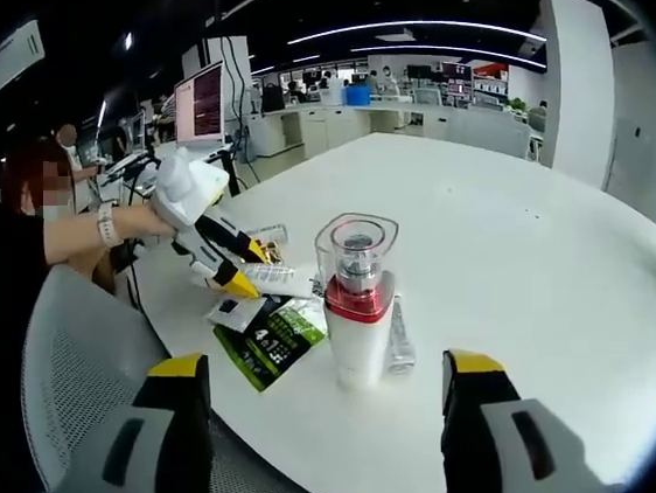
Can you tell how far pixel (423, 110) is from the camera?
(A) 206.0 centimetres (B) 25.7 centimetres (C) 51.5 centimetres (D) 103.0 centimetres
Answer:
A
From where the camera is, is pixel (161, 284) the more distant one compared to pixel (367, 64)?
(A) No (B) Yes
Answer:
A
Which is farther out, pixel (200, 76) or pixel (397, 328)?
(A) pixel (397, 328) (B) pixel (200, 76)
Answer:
B
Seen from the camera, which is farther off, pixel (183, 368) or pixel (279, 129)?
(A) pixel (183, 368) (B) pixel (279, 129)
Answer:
B
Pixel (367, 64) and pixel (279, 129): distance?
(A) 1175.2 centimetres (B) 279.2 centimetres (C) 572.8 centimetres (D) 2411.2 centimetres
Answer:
B
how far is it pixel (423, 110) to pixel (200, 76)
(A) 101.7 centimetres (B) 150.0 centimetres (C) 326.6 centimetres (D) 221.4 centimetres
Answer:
D
